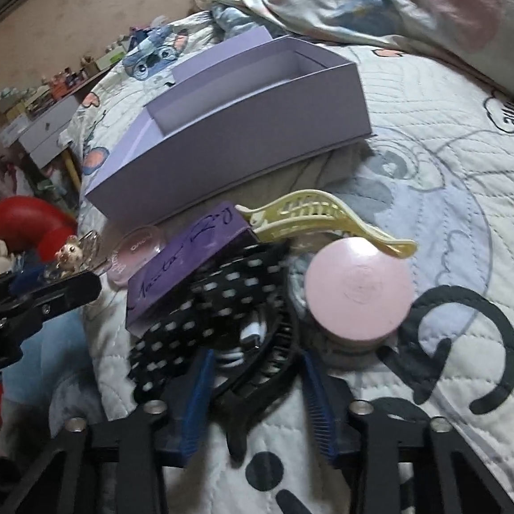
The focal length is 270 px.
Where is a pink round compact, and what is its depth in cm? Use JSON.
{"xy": [357, 289], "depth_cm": 11.4}
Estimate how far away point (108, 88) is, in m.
0.550
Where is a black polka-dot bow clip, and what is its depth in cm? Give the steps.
Location: (220, 294)
Edge pixels: (188, 286), (226, 343)
Size in pixels = √((226 - 188)² + (343 - 286)²) = 69 px
True size ≈ 3.2 cm
Distance from the camera = focal length · true size / size in pixels = 270 · 3.2 / 69 = 12.5 cm
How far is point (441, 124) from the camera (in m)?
0.165
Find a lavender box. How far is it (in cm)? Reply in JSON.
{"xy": [255, 104], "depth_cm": 14.3}
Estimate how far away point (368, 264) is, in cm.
11.7
